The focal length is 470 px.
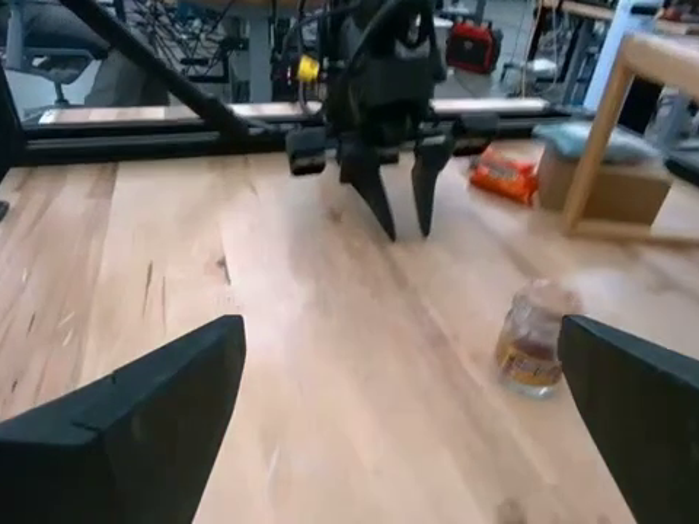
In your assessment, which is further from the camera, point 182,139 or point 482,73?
point 482,73

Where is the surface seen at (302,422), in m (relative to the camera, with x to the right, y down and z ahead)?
(-0.024, 0.083, 0.244)

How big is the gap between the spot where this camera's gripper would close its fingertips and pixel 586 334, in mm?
38

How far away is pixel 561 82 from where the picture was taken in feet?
11.939

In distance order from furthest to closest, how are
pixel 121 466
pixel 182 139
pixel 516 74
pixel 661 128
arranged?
pixel 516 74 > pixel 661 128 > pixel 182 139 > pixel 121 466

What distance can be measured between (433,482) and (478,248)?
0.729 feet

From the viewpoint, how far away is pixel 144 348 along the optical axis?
0.925 feet

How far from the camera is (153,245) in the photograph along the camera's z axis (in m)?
0.372

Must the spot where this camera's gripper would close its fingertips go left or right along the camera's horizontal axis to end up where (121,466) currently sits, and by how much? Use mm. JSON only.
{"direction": "left", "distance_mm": 43}

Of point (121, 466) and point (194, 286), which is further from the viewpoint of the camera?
point (194, 286)

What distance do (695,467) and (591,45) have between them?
401.1cm

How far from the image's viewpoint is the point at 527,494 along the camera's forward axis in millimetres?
219

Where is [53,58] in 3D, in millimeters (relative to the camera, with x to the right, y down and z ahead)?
(-1290, -885, 2072)

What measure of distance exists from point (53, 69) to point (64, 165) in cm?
206.0

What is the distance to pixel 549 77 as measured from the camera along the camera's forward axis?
374.9 cm

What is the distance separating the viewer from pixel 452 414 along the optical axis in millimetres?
255

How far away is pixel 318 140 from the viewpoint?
1.253ft

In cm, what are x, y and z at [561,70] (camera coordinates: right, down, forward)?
(168.4, -152.1, 369.1)

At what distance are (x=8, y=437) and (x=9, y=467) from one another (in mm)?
14

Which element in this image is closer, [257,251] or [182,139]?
[257,251]

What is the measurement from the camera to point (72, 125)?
20.42 inches

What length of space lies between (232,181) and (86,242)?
15.1cm

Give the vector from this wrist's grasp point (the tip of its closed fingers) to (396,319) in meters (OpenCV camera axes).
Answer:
(0.019, 0.020, 0.207)

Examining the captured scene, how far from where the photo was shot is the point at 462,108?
711 millimetres

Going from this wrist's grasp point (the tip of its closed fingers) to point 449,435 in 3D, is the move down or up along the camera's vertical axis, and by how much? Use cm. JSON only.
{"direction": "down", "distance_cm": 7.2}

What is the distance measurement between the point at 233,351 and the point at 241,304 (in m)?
0.229

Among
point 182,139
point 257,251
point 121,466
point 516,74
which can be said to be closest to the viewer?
point 121,466
